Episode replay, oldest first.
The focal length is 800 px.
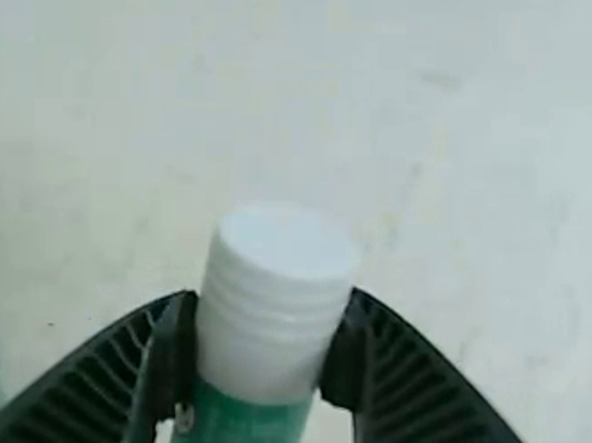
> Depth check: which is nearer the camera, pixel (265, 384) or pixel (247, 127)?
Pixel (265, 384).
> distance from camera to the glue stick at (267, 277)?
4.4 inches.
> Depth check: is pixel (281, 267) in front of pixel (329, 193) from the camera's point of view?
Yes.
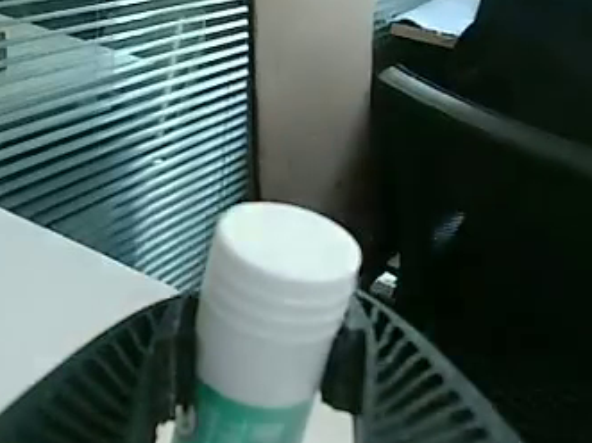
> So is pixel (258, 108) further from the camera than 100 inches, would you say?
No.
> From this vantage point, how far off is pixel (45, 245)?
29.6 inches.
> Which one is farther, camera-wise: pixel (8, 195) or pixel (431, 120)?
Pixel (8, 195).
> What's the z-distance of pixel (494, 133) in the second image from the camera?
24.7 inches.
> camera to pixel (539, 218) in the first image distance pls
14.7 inches.
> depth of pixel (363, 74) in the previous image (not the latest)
15.8 inches.
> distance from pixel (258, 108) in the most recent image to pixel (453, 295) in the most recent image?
22.0 inches.
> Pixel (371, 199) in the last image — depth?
69.0 inches.
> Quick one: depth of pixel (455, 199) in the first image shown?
14.7 inches.
